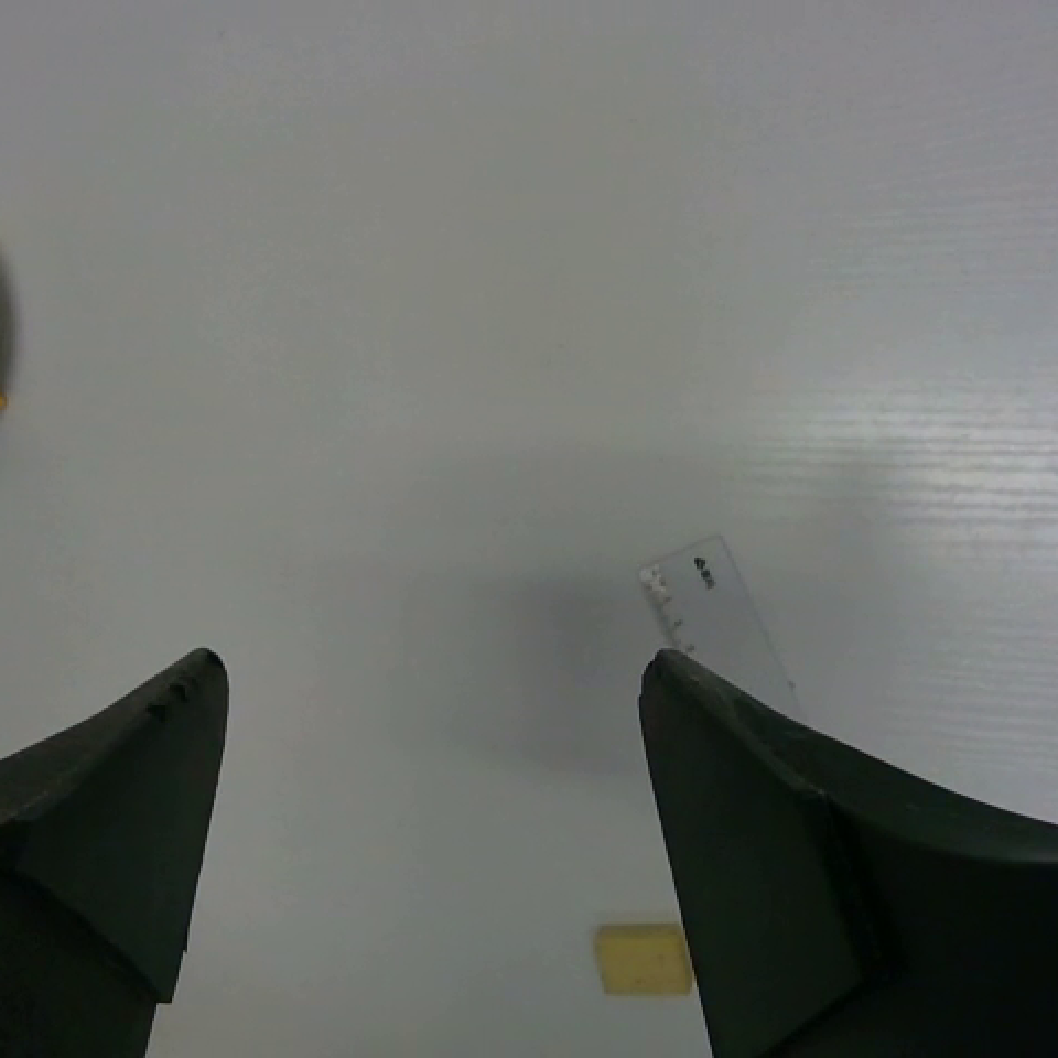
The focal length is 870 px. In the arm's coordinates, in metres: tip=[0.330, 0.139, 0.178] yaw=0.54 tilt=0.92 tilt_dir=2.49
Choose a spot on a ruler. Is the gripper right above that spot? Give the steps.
Ruler: at (702, 600)
Going straight down, the gripper lands at: (667, 589)
Offset right in the picture ≈ 0.013 m
Offset up in the picture ≈ -0.003 m
Picture right, in the arm's axes = (cos(yaw), sin(yaw)) = (cos(0.54), sin(0.54)) = (0.858, 0.514)
Picture up, in the arm's axes = (-sin(yaw), cos(yaw)) = (-0.514, 0.858)
Move = offset right × picture right + offset up × picture up = 0.013 × (0.858, 0.514) + (-0.003) × (-0.514, 0.858) = (0.013, 0.004) m
Target = tip + move = (0.330, 0.139) + (0.013, 0.004) = (0.343, 0.143) m
Distance to move = √(0.013² + 0.004²) = 0.014 m
Lined up (within 0.02 m)? 0.014 < 0.02, so yes
